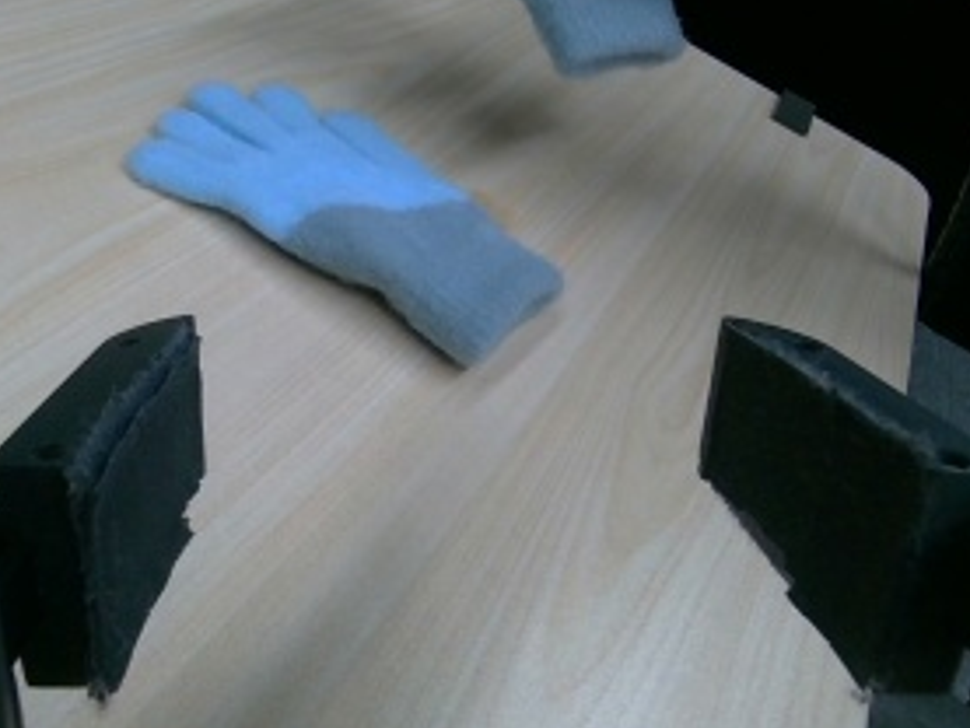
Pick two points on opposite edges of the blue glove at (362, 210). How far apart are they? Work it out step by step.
Actual span ~ 13.3 cm
Endpoints: (181, 108), (538, 310)
Span in pixels = sqrt((538 - 181)**2 + (310 - 108)**2) = 410 px
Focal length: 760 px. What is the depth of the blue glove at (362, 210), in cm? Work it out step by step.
Distance from the camera = focal length * actual span / span in pixels = 760 * 13.3 / 410 = 24.7 cm
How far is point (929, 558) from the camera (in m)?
0.068
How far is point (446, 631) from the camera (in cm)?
16.1
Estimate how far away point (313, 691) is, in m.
0.146
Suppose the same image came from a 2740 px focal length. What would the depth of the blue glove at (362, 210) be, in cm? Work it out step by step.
Distance from the camera = focal length * actual span / span in pixels = 2740 * 13.3 / 410 = 88.9 cm
